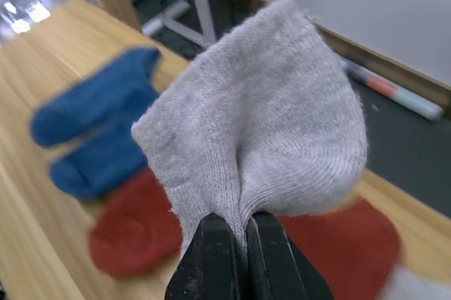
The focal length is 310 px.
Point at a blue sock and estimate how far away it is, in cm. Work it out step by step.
Pixel: (110, 93)
Opposite edges: (36, 141), (155, 63)
Size in pixels = √((155 − 36)² + (141 − 63)²) = 142 px
Real size ≈ 16.3 cm
Distance from the camera = focal length × real size / size in pixels = 310 × 16.3 / 142 = 35.6 cm
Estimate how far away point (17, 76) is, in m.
0.442
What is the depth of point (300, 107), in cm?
9.8
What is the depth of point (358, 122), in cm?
9.1
